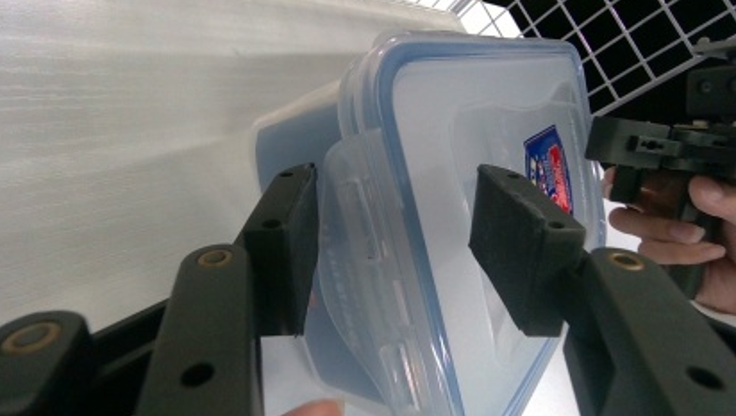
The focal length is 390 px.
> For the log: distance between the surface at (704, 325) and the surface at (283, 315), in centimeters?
Straight line: 7.0 cm.
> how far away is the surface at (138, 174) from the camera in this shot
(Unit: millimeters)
Its depth is about 129 mm.
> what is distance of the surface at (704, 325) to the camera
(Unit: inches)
It's about 2.1 in away.
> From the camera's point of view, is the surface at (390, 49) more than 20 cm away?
nope
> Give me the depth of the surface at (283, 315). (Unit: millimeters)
I'd say 80 mm.
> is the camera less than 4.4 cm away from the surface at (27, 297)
nope
